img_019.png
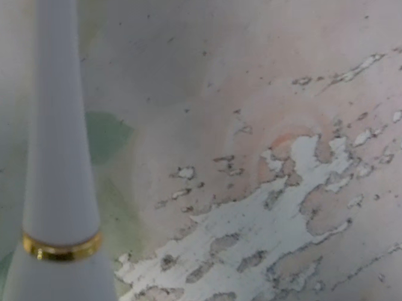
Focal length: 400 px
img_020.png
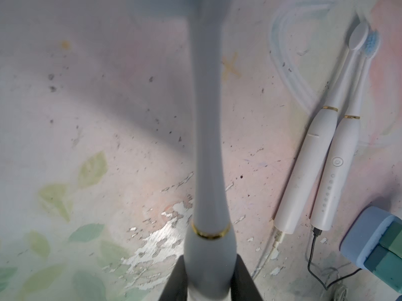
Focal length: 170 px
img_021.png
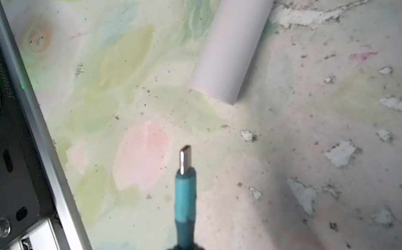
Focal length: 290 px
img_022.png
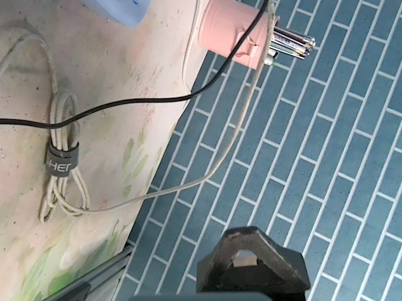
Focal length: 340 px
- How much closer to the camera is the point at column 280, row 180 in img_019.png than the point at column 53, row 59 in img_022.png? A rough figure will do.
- 9 cm.
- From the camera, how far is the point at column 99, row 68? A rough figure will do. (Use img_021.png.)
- 18 cm.
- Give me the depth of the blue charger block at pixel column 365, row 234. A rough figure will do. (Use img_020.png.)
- 25 cm.
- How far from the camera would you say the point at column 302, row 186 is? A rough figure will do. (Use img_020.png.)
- 18 cm.
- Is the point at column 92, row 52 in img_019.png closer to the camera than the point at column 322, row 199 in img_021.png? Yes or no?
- Yes.
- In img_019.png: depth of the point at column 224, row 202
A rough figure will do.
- 14 cm.
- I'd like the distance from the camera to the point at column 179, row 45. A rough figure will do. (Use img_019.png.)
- 12 cm.
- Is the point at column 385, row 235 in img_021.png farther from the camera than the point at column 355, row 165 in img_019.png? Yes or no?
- No.
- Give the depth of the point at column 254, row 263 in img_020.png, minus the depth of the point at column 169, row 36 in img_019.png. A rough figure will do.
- 10 cm.
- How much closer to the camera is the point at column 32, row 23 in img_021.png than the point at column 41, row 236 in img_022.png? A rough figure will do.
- 13 cm.
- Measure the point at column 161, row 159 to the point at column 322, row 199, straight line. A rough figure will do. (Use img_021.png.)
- 8 cm.
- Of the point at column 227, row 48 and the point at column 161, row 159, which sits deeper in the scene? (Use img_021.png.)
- The point at column 161, row 159.
